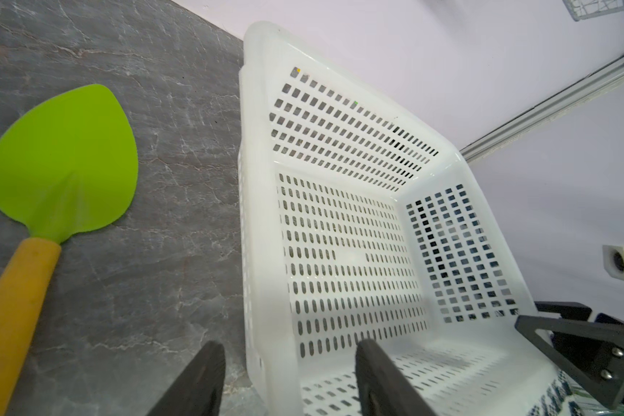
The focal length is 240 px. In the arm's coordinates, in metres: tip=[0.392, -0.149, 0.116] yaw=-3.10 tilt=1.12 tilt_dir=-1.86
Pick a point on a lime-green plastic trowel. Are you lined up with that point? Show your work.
Lime-green plastic trowel: at (62, 163)
Where the gripper would land if it went straight down: (285, 352)
Gap right in the image ≈ -0.114 m
Gap up in the image ≈ 0.103 m
Image right, in the arm's axes = (cos(yaw), sin(yaw)) = (cos(-3.10), sin(-3.10)) = (-0.999, -0.042)
Image up, in the arm's axes = (-sin(yaw), cos(yaw)) = (0.042, -0.999)
Move = gap right × image right + gap up × image up = -0.114 × (-0.999, -0.042) + 0.103 × (0.042, -0.999) = (0.118, -0.098) m
New position = tip + move = (0.392, -0.149) + (0.118, -0.098) = (0.510, -0.247) m
Distance to move = √(0.118² + (-0.098)²) = 0.153 m
Lined up (within 0.02 m)? 0.153 ≥ 0.02, so no
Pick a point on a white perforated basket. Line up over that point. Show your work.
White perforated basket: at (376, 254)
Where the gripper would land if it went straight down: (285, 352)
Gap right in the image ≈ 0.196 m
Gap up in the image ≈ 0.114 m
Image right, in the arm's axes = (cos(yaw), sin(yaw)) = (cos(-3.10), sin(-3.10)) = (-0.999, -0.042)
Image up, in the arm's axes = (-sin(yaw), cos(yaw)) = (0.042, -0.999)
Move = gap right × image right + gap up × image up = 0.196 × (-0.999, -0.042) + 0.114 × (0.042, -0.999) = (-0.191, -0.122) m
New position = tip + move = (0.392, -0.149) + (-0.191, -0.122) = (0.201, -0.271) m
Distance to move = √((-0.191)² + (-0.122)²) = 0.227 m
Already lined up (within 0.02 m)? 0.227 ≥ 0.02, so no
